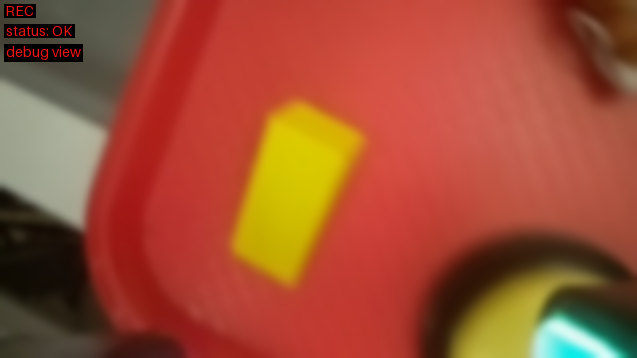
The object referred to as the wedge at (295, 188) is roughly 65 millimetres long.
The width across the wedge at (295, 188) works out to 32 millimetres.
